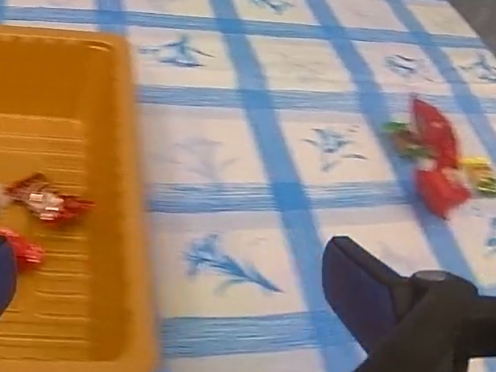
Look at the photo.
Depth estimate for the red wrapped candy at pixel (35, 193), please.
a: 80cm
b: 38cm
b
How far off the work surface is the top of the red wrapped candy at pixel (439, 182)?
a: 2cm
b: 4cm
b
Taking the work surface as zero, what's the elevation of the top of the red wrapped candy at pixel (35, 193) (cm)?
2cm
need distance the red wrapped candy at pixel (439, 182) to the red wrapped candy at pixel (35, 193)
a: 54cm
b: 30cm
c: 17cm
b
